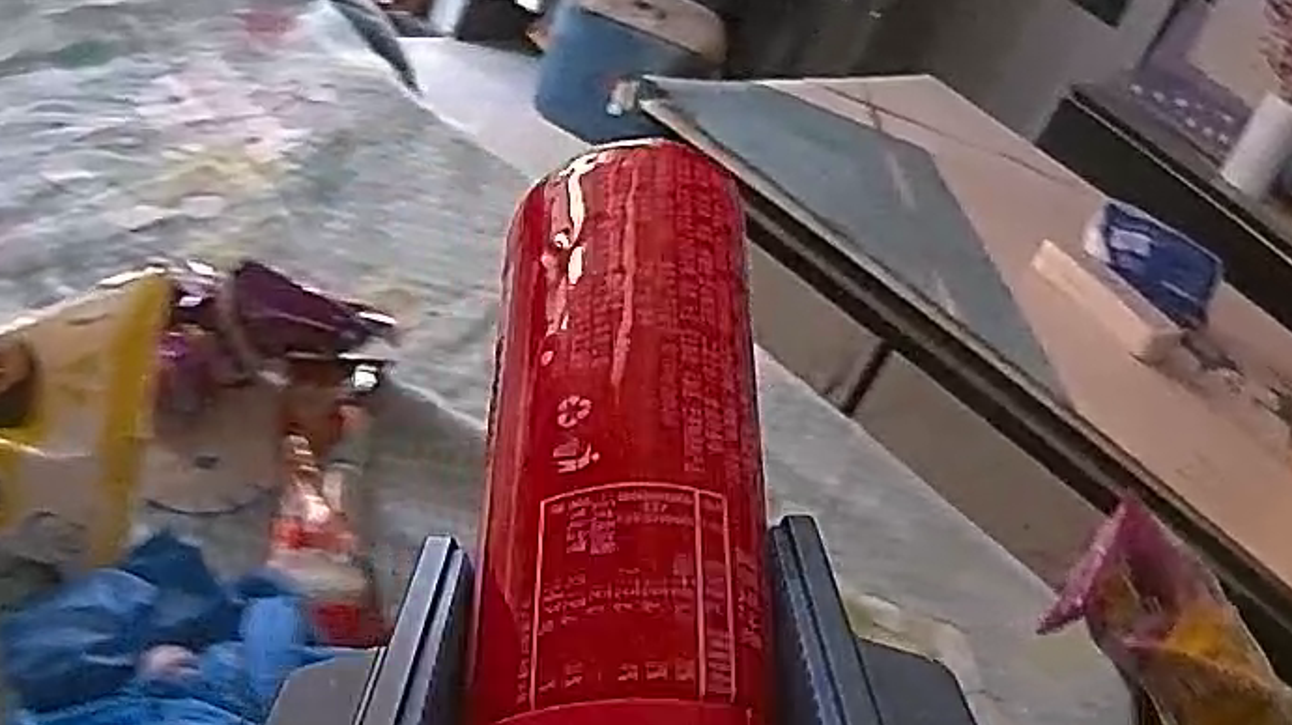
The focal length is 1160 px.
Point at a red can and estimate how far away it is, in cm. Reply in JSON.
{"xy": [616, 496], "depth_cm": 11.1}
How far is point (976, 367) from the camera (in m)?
0.90
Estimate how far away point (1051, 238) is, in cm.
119.2
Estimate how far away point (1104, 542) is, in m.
0.20
